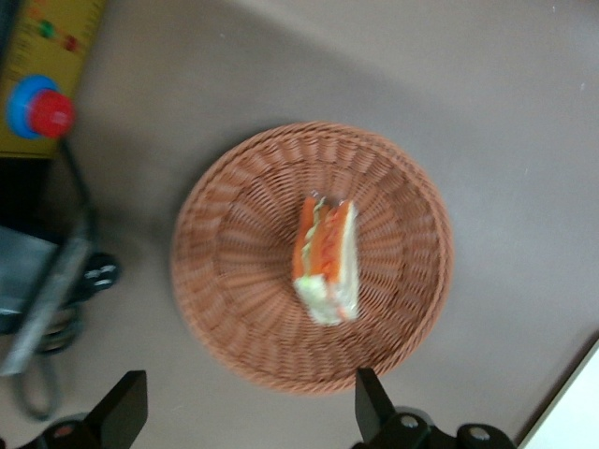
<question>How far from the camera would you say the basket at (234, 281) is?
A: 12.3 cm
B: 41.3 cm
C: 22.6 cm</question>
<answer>B</answer>
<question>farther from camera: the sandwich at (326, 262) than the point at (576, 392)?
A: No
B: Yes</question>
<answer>A</answer>
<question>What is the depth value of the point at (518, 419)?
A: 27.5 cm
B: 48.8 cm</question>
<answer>B</answer>
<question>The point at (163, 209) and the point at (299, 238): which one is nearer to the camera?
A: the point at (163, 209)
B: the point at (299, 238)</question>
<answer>B</answer>
